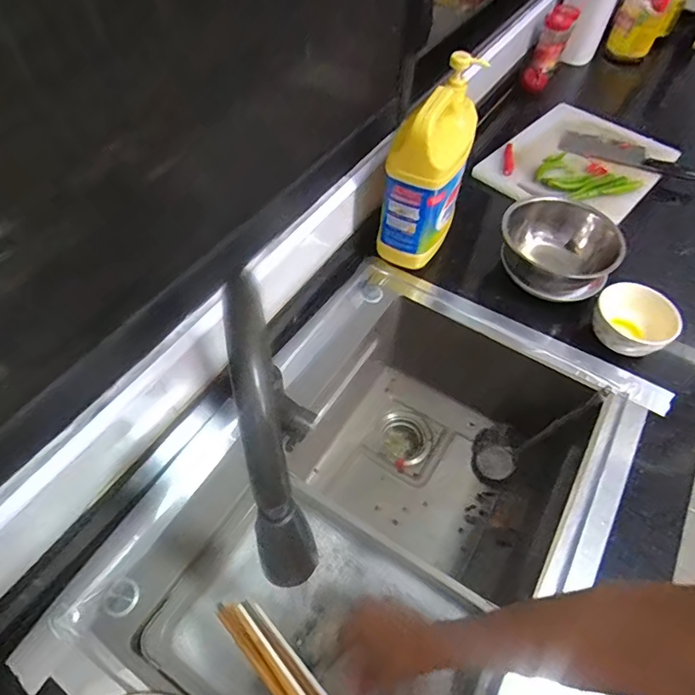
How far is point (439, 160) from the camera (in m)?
0.721
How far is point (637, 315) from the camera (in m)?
0.712
